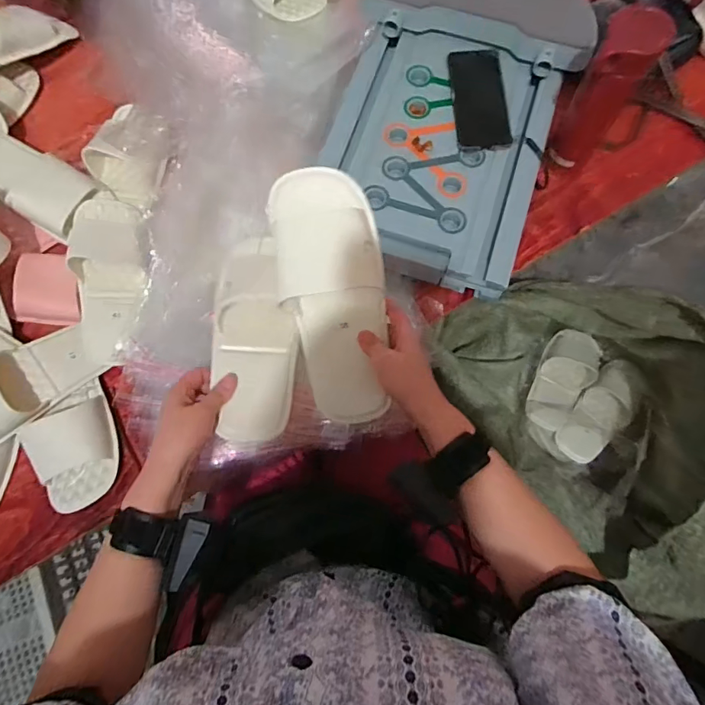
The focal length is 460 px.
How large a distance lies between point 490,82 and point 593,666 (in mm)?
719

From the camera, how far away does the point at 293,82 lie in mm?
735

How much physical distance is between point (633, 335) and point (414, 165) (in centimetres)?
53.9

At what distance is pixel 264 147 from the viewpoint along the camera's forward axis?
65.1cm

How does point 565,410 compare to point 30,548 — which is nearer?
point 30,548

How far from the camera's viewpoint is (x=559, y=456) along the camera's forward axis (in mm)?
980

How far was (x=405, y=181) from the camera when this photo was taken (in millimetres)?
646

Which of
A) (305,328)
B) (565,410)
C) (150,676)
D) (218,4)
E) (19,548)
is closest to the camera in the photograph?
(150,676)

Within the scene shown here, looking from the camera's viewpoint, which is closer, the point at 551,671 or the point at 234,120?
the point at 551,671

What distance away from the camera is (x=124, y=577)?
41.5 cm

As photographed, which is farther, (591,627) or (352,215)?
(352,215)

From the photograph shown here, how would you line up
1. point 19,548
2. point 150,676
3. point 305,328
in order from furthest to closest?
point 19,548 → point 305,328 → point 150,676

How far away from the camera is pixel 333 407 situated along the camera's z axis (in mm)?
514

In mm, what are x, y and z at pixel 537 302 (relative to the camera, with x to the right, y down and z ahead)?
(374, -101, 927)

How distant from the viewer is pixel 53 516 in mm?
590

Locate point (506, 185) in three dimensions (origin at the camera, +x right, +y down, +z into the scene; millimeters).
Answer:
(217, -236, 646)

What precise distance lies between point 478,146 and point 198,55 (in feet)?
1.54

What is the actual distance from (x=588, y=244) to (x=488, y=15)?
71.2 centimetres

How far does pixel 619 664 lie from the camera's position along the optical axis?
1.008 ft

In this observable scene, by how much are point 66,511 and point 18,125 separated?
62.8 cm

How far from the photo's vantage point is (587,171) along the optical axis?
0.72 m

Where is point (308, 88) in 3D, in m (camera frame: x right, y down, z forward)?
(-0.070, -0.422, 0.733)

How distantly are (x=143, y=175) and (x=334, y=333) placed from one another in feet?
1.41
